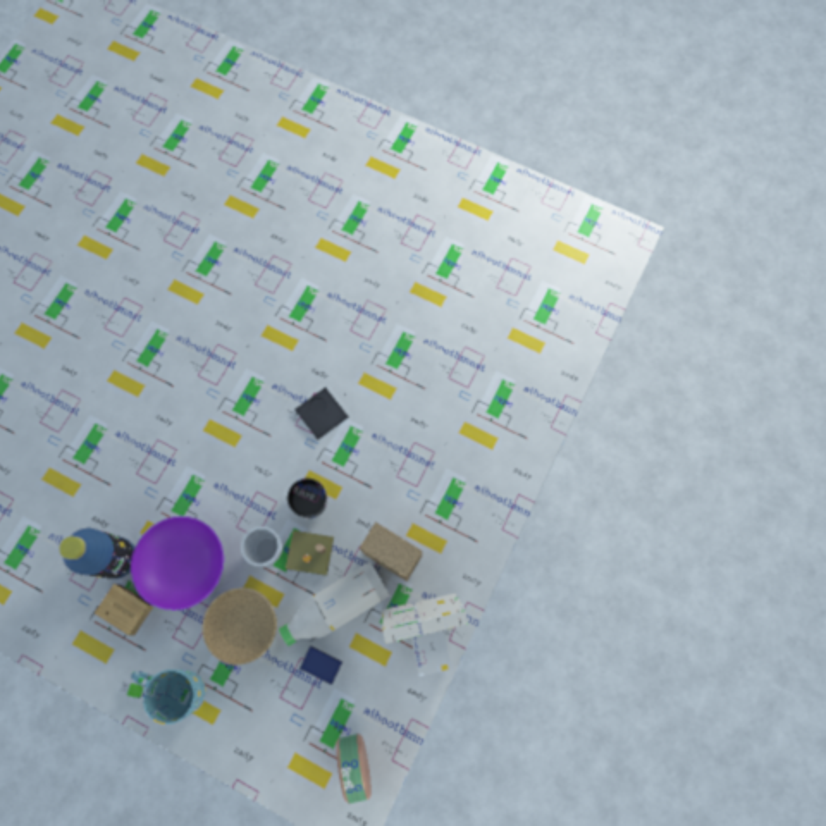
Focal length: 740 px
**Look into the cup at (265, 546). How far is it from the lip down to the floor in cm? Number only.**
5.4

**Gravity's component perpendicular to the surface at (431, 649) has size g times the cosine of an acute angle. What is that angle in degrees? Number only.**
0

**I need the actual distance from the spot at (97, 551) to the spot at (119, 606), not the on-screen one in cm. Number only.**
12.5

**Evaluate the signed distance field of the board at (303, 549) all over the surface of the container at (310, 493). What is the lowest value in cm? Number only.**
2.1

